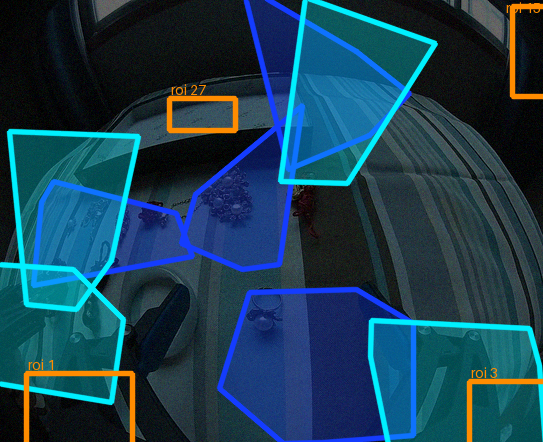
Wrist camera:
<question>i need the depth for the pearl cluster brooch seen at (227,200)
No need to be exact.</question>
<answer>Estimated at 17 centimeters.</answer>
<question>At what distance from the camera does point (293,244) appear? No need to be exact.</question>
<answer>15 centimeters, roughly.</answer>
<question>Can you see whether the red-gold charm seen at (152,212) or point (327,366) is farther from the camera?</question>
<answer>It would be the red-gold charm seen at (152,212).</answer>
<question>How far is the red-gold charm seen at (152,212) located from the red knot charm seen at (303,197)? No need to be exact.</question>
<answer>roughly 14 centimeters</answer>
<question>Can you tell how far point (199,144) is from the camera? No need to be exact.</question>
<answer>The camera is 19 centimeters from point (199,144).</answer>
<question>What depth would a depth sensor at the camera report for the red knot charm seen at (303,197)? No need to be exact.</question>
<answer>It's about 16 centimeters away.</answer>
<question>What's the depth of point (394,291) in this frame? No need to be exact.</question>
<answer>13 centimeters from the camera.</answer>
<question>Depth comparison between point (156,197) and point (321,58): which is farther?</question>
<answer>That would be point (321,58).</answer>
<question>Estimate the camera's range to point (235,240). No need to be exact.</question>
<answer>Roughly 16 centimeters from the viewpoint.</answer>
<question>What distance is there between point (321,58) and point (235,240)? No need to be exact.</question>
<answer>Straight line: 77 centimeters.</answer>
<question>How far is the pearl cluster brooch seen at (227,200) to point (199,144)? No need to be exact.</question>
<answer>~7 centimeters</answer>
